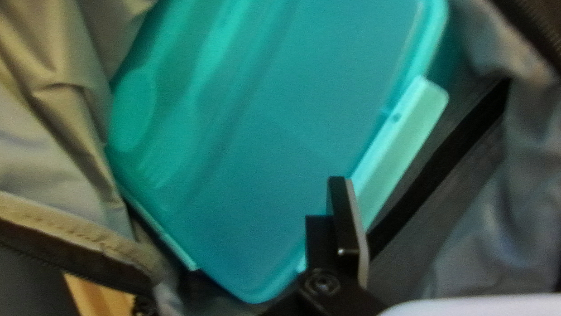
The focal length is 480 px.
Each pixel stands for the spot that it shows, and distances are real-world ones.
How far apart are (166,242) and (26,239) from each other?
0.266 feet

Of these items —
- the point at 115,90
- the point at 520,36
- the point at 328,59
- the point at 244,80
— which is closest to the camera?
the point at 520,36

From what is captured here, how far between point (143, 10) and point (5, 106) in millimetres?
88

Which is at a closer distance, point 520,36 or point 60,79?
point 520,36

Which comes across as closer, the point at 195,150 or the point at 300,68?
the point at 300,68

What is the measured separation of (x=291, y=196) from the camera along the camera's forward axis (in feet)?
0.735

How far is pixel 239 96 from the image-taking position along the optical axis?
0.240m

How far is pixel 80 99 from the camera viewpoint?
23.3cm

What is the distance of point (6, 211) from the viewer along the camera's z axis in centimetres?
18.3

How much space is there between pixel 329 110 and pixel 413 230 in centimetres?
9.9

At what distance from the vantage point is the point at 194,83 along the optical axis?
255 mm

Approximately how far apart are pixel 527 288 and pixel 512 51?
0.104 m

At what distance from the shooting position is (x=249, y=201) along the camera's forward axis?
0.773 ft

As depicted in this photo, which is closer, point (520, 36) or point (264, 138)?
point (520, 36)

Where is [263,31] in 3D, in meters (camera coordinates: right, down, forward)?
(-0.008, -0.062, 0.234)

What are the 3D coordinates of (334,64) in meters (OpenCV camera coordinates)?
(0.024, -0.042, 0.214)

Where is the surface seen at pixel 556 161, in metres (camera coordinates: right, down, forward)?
(0.112, 0.001, 0.191)

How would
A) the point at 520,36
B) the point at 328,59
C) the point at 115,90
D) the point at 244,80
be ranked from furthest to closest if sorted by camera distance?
the point at 115,90 → the point at 244,80 → the point at 328,59 → the point at 520,36

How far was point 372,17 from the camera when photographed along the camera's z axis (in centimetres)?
20.5

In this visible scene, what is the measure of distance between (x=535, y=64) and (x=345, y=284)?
0.134 metres

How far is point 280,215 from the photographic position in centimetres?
22.6

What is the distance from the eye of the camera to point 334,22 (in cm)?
21.5

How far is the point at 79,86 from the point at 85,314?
0.320 m
